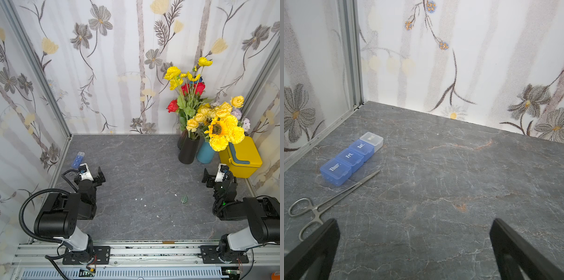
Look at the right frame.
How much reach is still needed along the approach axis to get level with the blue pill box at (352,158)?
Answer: Around 15.3 cm.
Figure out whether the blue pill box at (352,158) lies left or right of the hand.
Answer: Left.
